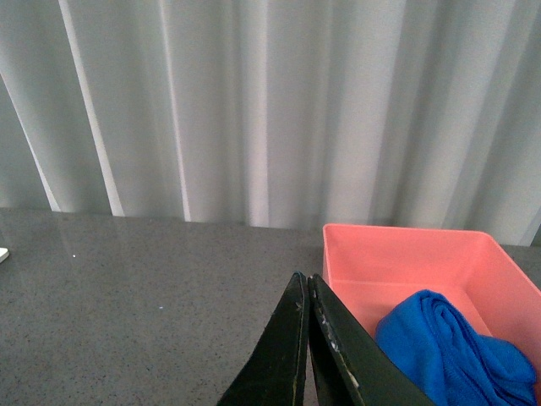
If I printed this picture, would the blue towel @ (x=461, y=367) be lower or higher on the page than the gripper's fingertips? The blue towel @ (x=461, y=367) is lower in the picture.
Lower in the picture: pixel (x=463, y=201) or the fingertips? The fingertips are lower in the picture.
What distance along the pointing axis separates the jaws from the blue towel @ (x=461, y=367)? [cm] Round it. 13 cm.
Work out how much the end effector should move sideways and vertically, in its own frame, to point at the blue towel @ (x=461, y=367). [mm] Shift 176 mm to the right and 226 mm down.
